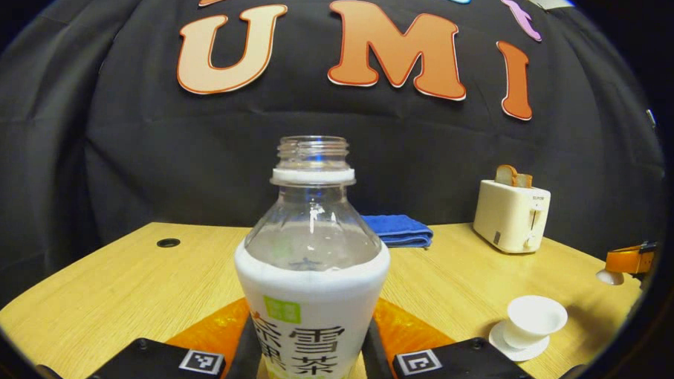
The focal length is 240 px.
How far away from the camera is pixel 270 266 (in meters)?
0.070

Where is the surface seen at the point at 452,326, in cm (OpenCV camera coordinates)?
(13.2, 16.5, 19.7)

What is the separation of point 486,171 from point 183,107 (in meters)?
0.847

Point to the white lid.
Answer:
(610, 276)

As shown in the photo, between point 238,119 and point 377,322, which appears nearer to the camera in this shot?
point 377,322

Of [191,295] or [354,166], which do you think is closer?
[191,295]

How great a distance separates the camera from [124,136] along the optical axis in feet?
1.462

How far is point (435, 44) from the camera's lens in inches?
18.92

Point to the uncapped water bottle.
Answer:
[313, 238]

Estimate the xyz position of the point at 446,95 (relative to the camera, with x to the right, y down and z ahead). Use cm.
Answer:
(28.9, -27.5, 52.7)

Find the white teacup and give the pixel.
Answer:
(532,319)

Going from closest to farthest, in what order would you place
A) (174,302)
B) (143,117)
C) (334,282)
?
(334,282) < (174,302) < (143,117)

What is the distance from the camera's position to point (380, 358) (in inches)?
2.73

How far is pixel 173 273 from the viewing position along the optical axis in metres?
0.289

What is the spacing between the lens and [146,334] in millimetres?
144

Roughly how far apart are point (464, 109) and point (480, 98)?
76 mm

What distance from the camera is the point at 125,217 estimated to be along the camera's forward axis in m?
0.488

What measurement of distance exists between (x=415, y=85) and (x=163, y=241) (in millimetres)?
722

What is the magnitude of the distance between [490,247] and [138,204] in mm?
921

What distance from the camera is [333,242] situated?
0.251 ft
